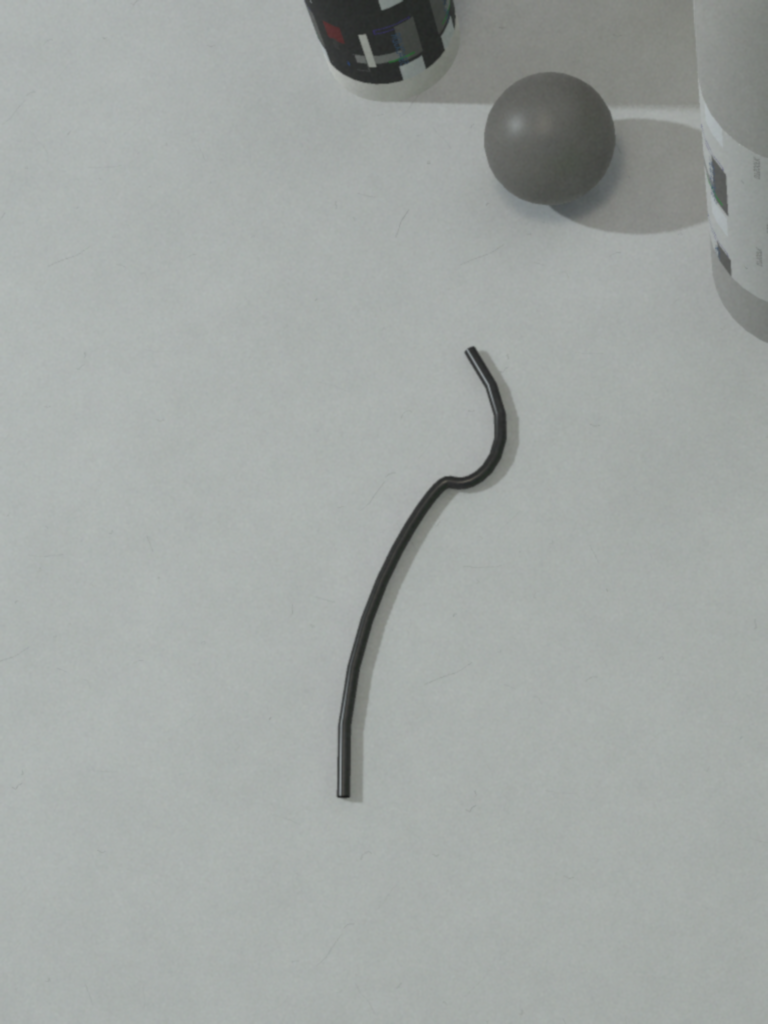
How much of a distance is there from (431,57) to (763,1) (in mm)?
297

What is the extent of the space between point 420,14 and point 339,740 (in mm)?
316

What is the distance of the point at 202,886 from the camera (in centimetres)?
83.8

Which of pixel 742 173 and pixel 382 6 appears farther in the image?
pixel 382 6

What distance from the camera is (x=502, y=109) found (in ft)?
2.894

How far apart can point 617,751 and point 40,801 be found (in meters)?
0.240

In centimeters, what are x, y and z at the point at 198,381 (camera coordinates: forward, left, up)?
(91.9, 8.2, 5.8)

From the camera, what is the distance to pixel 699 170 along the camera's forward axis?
91.2 centimetres

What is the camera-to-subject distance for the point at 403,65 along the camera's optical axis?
92.7 centimetres

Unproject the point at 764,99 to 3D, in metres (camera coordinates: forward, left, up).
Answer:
(0.699, -0.128, 0.139)

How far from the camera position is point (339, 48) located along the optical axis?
0.921 metres

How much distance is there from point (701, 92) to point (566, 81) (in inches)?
5.54

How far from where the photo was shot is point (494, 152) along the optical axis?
886mm

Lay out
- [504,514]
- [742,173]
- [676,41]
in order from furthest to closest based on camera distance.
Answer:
[676,41] > [504,514] > [742,173]

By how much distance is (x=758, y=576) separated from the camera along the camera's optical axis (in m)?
0.842

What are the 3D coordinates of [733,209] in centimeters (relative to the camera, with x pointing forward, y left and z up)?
(79.0, -13.3, 11.5)

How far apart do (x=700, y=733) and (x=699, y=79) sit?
0.256 meters

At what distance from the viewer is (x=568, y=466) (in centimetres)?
87.4

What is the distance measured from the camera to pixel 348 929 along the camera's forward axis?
822 millimetres

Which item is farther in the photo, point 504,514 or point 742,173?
point 504,514

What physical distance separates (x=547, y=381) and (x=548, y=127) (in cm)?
10.7

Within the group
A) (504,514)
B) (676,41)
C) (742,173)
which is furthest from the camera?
(676,41)
